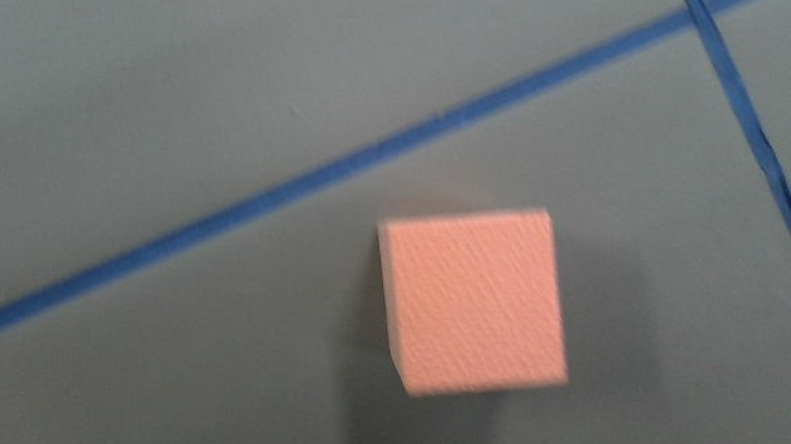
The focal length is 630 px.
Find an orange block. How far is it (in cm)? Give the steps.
Location: (471, 279)
Edge pixels: (464, 215), (481, 390)
Apparent size = sqrt((481 - 464)^2 + (390 - 215)^2) = 176 px
Real size ≈ 6.3 cm
Depth = focal length * real size / apparent size = 630 * 6.3 / 176 = 22.6 cm
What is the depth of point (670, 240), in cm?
29.5
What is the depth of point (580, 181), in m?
0.29
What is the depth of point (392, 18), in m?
0.30
